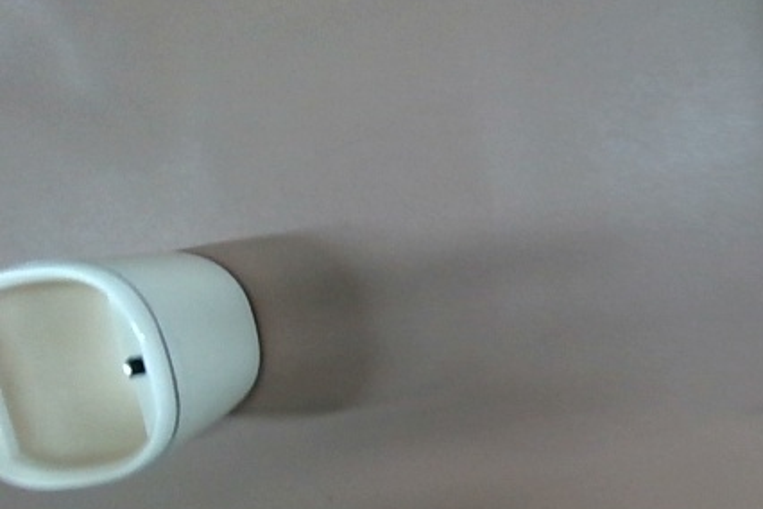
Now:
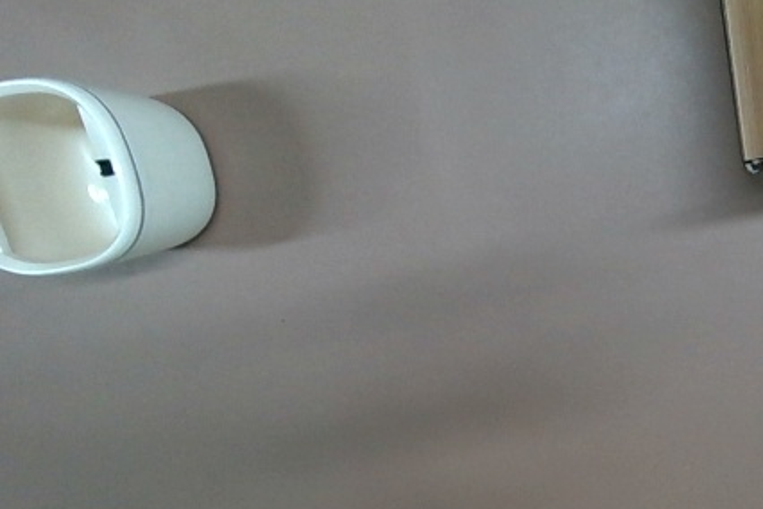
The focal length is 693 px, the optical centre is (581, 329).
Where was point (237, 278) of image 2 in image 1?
[279, 448]
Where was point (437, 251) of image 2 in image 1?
[511, 426]
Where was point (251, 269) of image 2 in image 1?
[295, 439]
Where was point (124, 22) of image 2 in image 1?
[166, 164]
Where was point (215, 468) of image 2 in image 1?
out of view
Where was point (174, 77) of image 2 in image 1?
[219, 227]
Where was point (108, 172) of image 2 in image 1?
[139, 372]
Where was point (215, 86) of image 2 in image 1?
[265, 236]
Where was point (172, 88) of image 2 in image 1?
[216, 239]
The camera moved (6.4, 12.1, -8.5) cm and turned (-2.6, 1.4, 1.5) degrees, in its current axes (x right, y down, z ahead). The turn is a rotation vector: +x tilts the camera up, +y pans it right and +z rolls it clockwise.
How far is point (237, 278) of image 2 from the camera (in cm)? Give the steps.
Match in image 1: (279, 448)
Lens distortion: small
Without the rotation = (279, 448) rotated by (2.6, -1.4, -1.5) degrees = (264, 425)
Disparity in y = 425 - 278 = 147 px
Pixels from centre = 425 - 329 = 96 px
Depth = (focal length × move down - pixels from centre × move ahead) / disparity = (693 × 12.1 - 96 × (-8.5)) / 147 = (8385.3 - (-816)) / 147 = 9201.3 / 147 = 62.6 cm
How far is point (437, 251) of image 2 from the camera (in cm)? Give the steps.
Match in image 1: (511, 426)
Lens distortion: small
Without the rotation = (511, 426) rotated by (2.6, -1.4, -1.5) degrees = (496, 396)
Disparity in y = 396 - 251 = 145 px
Pixels from centre = 396 - 329 = 67 px
Depth = (focal length × move down - pixels from centre × move ahead) / disparity = (693 × 12.1 - 67 × (-8.5)) / 145 = (8385.3 - (-569.5)) / 145 = 8954.8 / 145 = 61.8 cm
